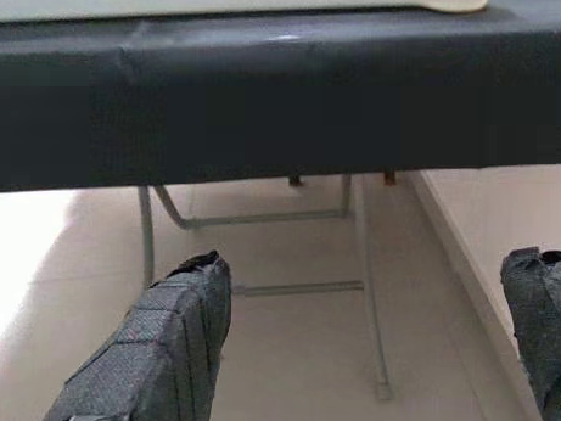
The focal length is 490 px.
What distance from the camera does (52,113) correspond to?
0.348 metres

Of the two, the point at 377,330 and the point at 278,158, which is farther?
the point at 377,330

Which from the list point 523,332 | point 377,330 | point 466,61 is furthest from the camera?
point 377,330

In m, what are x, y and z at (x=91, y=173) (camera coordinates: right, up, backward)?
(-0.136, 0.027, -0.370)

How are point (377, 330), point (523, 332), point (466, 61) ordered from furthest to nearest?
point (377, 330)
point (466, 61)
point (523, 332)

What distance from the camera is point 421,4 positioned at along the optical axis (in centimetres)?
35.5

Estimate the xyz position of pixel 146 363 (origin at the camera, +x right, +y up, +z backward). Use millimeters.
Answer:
(-18, -21, -70)

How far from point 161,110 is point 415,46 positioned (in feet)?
0.573

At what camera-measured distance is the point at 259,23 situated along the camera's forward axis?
1.134 ft

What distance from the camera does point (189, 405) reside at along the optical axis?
0.080 metres

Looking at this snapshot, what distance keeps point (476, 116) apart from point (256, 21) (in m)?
0.168

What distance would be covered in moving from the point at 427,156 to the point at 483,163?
0.135 feet

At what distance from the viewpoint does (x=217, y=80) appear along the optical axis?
1.080ft

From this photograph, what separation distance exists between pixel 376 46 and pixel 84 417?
300 millimetres

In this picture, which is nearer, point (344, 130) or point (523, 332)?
point (523, 332)

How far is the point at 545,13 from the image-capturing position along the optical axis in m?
0.327

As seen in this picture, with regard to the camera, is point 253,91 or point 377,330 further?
point 377,330

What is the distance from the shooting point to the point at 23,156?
364 millimetres

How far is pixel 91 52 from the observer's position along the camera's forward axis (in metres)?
0.327

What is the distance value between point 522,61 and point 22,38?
0.334m

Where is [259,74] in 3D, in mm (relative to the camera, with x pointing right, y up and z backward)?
(-13, 89, -326)

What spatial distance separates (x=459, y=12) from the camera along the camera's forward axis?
0.341 metres

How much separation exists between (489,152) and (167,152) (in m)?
0.229
